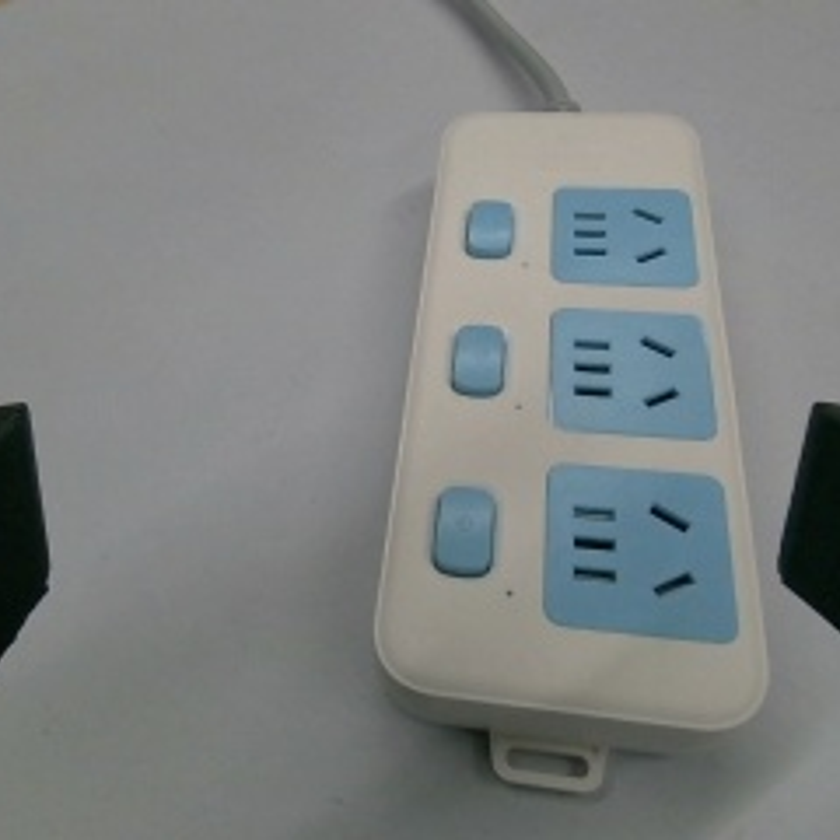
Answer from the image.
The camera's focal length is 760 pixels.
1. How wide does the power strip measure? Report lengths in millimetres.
69 millimetres
